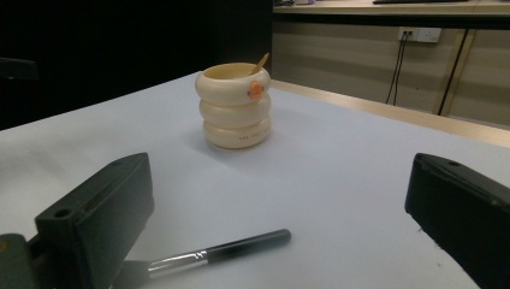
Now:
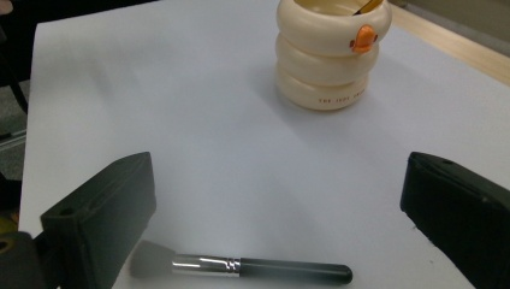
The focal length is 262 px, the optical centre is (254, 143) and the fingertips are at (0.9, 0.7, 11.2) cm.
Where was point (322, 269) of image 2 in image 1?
[267, 236]
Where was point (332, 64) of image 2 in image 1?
[241, 110]
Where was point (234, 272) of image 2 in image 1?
[203, 260]
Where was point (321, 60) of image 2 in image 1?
[233, 109]
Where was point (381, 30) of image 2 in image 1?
[266, 84]
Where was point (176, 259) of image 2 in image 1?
[152, 267]
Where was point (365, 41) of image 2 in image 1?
[256, 90]
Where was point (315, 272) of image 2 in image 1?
[264, 239]
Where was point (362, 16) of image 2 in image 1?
[250, 77]
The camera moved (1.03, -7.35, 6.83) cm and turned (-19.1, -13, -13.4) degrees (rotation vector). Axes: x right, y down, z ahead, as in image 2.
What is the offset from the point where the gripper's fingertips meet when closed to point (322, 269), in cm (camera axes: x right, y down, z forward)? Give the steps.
Same point in image 1: (267, 236)
Lens distortion: small
Without the rotation = (267, 236) rotated by (19.1, 13, 13.4) degrees = (314, 154)
Shift in y = 154 - 269 = -115 px
Pixels from centre = 154 - 143 = 11 px
Depth = (focal length * move down - pixels from centre * move ahead) / shift = (262 * (-7.35) - 11 * 6.83) / (-115) = (-1925.7 - 75.13) / (-115) = -2000.83 / (-115) = 17.4 cm
Right of the camera = (x - centre x) * depth / focal length = (322 - 254) * 17.4 / 262 = 4.5 cm
Down from the camera = (y - centre y) * depth / focal length = (269 - 143) * 17.4 / 262 = 8.4 cm
Offset = (right, down, depth) - fingertips = (4.5, 8.4, 17.4) - (0.9, 0.7, 11.2) = (3.6, 7.7, 6.2) cm
Between the fingers? no
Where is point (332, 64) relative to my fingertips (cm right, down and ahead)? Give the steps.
Same point in image 1: (241, 110)
Lens distortion: small
Without the rotation = (241, 110) rotated by (19.1, 13, 13.4) degrees = (323, 17)
Shift in y = 17 - 64 = -47 px
Pixels from centre = 17 - 143 = -126 px
Depth = (focal length * move down - pixels from centre * move ahead) / shift = (262 * (-7.35) - (-126) * 6.83) / (-47) = (-1925.7 - (-860.58)) / (-47) = -1065.12 / (-47) = 22.7 cm
Right of the camera = (x - centre x) * depth / focal length = (332 - 254) * 22.7 / 262 = 6.8 cm
Down from the camera = (y - centre y) * depth / focal length = (64 - 143) * 22.7 / 262 = -6.8 cm
Offset = (right, down, depth) - fingertips = (6.8, -6.8, 22.7) - (0.9, 0.7, 11.2) = (5.9, -7.5, 11.5) cm
Between the fingers? no
